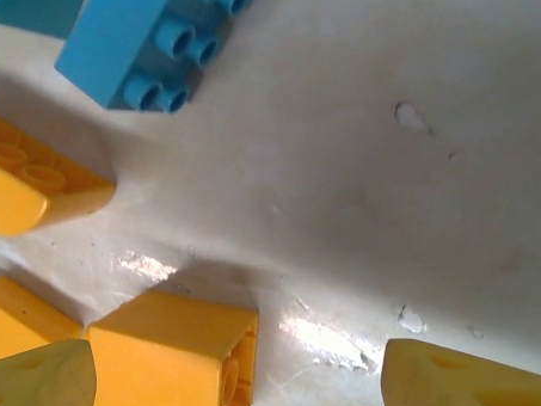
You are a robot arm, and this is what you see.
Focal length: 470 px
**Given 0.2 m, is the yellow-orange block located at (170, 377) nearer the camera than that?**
yes

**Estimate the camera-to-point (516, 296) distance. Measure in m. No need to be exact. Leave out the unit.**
0.12

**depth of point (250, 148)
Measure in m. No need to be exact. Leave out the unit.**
0.14

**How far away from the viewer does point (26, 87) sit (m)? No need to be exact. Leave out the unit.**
0.15

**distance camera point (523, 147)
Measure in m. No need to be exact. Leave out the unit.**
0.12

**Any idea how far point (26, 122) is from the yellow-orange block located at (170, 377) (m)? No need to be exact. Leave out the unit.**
0.10

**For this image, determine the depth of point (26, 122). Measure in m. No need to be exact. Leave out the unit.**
0.16

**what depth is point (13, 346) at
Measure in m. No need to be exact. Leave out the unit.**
0.15

